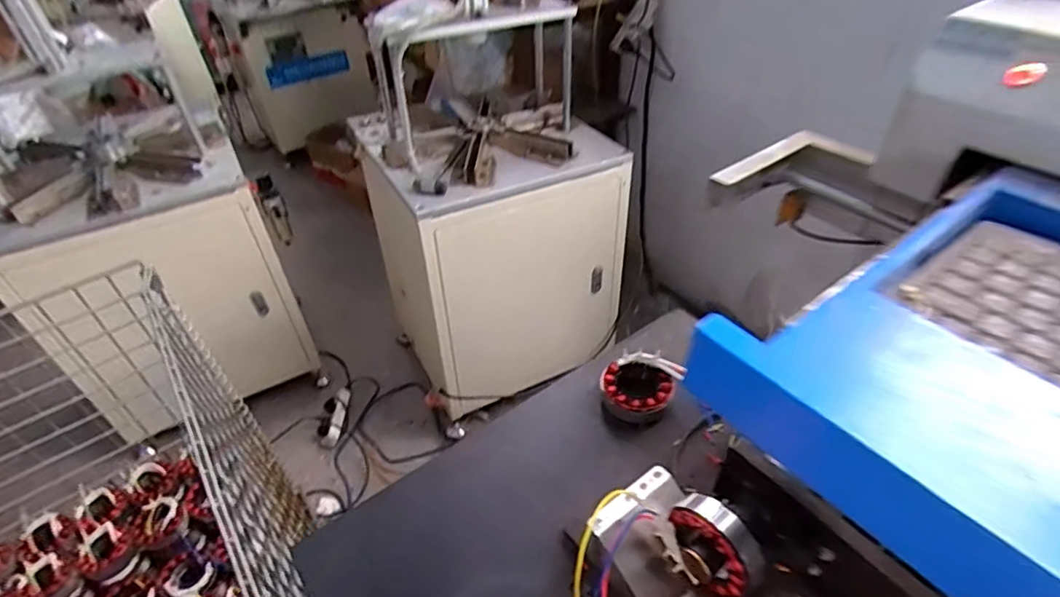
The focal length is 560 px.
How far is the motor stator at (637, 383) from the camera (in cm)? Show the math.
Edges: (600, 378), (683, 377)
Actual size ~ 10.4 cm
Size in the image = sqrt((683 - 600)**2 + (378 - 377)**2) = 83 px
Depth = focal length * actual size / size in the image = 560 * 10.4 / 83 = 70.2 cm
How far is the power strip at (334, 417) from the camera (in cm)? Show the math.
Edges: (343, 387), (325, 448)
Actual size ~ 18.8 cm
Size in the image = sqrt((343 - 325)**2 + (448 - 387)**2) = 64 px
Depth = focal length * actual size / size in the image = 560 * 18.8 / 64 = 164.5 cm
